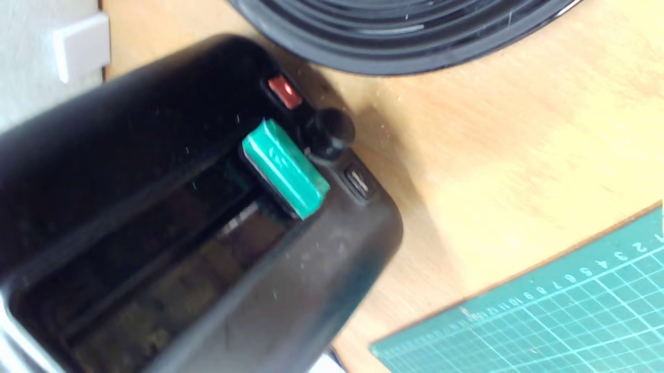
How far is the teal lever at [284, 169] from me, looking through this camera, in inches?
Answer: around 8.1 inches
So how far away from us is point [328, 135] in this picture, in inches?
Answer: around 9.3 inches
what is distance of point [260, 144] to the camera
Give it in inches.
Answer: around 8.0 inches
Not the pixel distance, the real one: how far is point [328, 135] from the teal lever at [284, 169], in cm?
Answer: around 4.6 centimeters
